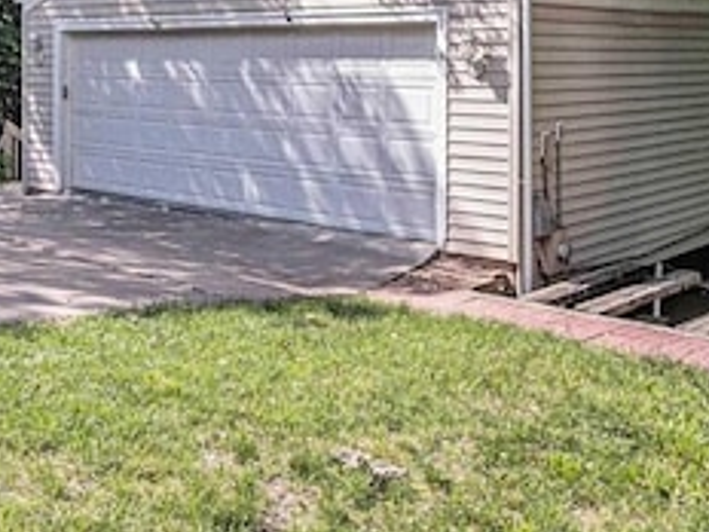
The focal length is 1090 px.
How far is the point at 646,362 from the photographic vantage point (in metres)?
6.04

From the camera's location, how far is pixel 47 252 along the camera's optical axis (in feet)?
27.0

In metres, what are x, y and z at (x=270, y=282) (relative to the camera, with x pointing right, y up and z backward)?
(-0.58, -0.11, -7.45)

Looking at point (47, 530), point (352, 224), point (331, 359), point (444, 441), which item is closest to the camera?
point (47, 530)

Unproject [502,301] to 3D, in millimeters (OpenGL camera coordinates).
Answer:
(898, -198, -7356)

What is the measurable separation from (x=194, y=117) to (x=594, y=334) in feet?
16.7

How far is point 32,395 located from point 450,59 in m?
4.95

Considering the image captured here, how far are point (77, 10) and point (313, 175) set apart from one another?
3.47 meters

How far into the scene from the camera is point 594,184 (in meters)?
9.13

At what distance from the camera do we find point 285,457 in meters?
4.25

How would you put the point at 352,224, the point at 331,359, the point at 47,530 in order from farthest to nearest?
the point at 352,224 → the point at 331,359 → the point at 47,530

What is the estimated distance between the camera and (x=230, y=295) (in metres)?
6.94

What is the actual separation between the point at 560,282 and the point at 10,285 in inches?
159

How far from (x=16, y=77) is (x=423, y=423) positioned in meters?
11.9

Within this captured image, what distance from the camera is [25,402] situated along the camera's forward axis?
4.45 metres

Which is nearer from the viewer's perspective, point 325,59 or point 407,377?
point 407,377

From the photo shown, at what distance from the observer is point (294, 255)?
28.1ft

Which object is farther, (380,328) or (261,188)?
(261,188)

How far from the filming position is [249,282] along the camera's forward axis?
7405 mm

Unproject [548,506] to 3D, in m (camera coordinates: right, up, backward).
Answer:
(0.65, -0.82, -4.21)

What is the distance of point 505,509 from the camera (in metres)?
4.15

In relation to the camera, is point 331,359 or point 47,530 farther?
point 331,359

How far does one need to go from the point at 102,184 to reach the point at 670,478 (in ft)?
25.8
